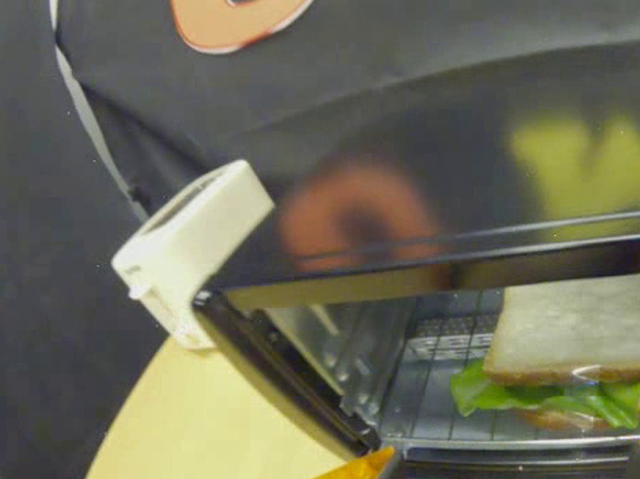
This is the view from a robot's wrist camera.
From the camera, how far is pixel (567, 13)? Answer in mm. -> approx. 378 millimeters
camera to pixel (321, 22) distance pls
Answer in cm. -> approx. 53.6 centimeters
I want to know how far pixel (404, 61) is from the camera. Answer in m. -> approx. 0.525 meters
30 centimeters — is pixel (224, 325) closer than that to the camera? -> yes
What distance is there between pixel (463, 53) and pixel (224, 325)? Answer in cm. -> approx. 45.6 centimeters
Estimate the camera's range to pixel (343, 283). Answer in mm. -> approx. 178 millimeters
